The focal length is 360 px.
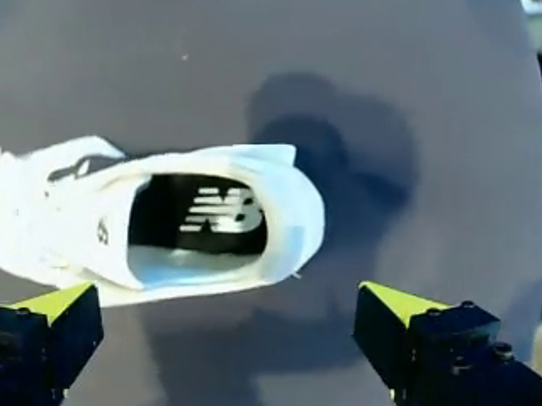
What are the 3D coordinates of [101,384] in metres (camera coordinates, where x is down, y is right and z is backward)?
(0.186, -0.158, -0.293)

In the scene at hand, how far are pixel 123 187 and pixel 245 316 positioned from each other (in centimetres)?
15.6

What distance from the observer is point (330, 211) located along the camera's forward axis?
26.6 cm

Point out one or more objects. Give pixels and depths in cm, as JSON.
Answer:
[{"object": "white shoe", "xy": [140, 221], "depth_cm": 23.3}]

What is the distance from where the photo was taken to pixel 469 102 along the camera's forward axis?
25.3cm

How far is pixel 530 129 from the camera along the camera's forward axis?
0.252 m

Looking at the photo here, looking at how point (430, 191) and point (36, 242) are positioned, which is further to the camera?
point (430, 191)

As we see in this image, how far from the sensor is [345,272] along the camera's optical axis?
27.1 cm

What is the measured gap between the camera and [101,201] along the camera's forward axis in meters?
0.169

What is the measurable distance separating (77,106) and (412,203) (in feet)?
0.932

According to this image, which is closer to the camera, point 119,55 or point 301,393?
point 119,55

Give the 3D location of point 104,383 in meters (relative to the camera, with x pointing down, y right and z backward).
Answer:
(0.182, -0.154, -0.293)

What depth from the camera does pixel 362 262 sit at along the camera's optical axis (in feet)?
0.885

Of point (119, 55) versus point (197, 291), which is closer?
point (197, 291)

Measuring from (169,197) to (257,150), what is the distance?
0.225ft

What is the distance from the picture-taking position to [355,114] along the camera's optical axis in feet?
0.845

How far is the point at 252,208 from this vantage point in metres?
0.224

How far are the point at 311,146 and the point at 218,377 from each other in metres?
0.209
